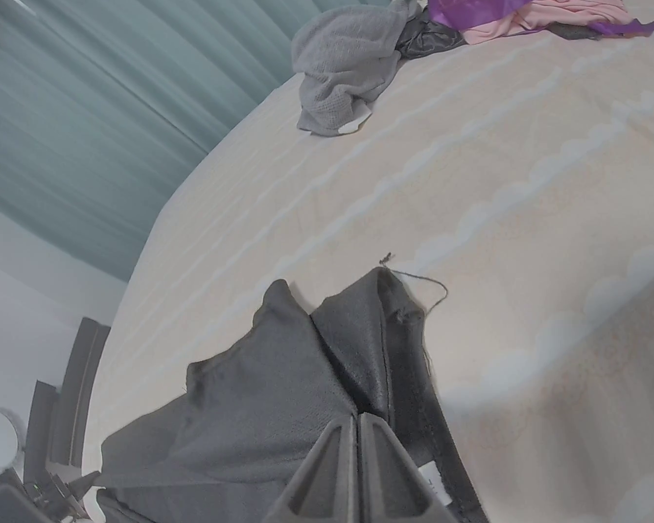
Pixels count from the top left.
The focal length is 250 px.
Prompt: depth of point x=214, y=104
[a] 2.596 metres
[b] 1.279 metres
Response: b

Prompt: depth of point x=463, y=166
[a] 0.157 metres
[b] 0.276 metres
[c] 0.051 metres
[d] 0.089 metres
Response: a

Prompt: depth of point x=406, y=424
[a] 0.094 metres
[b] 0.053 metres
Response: a

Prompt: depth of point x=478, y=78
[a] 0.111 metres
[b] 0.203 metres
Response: b

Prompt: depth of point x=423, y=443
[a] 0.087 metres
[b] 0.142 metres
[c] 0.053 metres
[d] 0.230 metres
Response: a

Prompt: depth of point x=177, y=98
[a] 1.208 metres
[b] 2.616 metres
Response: a

